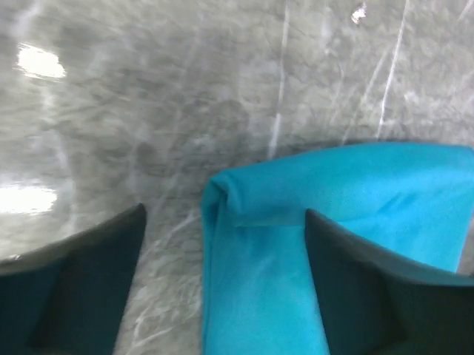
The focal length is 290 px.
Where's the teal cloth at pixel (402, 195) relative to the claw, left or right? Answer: right
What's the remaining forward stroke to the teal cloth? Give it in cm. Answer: 4.0 cm
